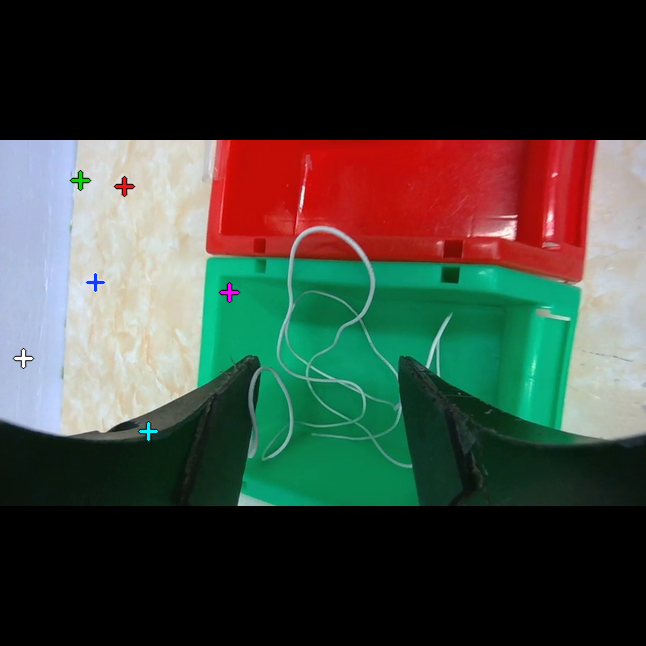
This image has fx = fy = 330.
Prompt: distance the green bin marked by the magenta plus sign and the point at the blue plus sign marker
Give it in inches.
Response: ~9.4 in

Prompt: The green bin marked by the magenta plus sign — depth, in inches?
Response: ~7.0 in

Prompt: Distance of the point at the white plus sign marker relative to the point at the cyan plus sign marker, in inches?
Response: ~15.7 in

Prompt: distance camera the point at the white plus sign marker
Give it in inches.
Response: ~13.6 in

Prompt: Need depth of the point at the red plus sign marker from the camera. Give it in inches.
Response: ~12.3 in

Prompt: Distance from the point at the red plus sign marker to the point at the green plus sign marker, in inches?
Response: ~2.7 in

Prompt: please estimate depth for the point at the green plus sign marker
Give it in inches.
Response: ~13.3 in

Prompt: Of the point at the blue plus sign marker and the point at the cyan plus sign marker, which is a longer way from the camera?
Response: the point at the blue plus sign marker

